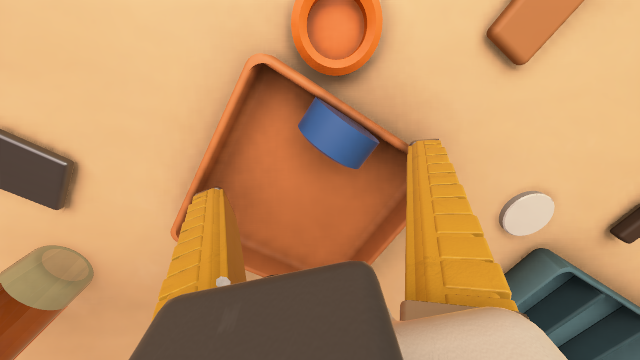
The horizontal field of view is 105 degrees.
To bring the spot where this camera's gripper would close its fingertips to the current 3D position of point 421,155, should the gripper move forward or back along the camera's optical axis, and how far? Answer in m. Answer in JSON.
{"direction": "back", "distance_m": 0.036}

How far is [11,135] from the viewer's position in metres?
0.175

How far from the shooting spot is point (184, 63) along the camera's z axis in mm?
163

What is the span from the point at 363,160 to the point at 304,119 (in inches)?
1.68

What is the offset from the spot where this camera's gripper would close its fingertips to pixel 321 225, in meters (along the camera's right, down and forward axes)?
(0.003, 0.038, 0.046)

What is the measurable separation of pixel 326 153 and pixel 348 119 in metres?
0.032

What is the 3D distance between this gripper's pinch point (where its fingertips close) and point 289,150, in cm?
3.5

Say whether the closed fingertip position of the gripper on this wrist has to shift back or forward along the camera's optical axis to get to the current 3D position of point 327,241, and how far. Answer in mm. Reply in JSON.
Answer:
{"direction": "forward", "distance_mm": 53}

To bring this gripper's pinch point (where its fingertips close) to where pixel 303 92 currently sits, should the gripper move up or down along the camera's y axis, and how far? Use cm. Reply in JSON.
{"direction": "up", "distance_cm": 6.1}

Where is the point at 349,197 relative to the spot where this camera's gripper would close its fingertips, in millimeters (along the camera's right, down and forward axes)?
(26, 13, 35)

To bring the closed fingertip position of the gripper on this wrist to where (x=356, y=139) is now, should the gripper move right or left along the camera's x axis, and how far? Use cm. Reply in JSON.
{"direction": "right", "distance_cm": 2.2}

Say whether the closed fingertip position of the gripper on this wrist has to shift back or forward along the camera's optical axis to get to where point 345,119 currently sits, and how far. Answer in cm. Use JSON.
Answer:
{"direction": "back", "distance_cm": 2.7}

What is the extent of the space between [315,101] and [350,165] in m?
0.042

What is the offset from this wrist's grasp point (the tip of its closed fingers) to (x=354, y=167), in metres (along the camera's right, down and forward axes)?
(0.022, -0.009, -0.021)

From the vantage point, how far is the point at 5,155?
17.7 centimetres

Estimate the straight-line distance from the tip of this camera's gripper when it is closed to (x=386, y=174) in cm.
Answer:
6.1

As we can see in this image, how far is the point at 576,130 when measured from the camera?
0.630ft

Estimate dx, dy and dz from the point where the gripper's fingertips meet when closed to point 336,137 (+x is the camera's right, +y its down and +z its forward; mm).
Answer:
(11, -24, -35)

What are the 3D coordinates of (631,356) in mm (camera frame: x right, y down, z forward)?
(366, 207, 293)

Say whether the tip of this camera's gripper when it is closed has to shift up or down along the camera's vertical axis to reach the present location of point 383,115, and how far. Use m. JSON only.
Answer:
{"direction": "up", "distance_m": 0.049}
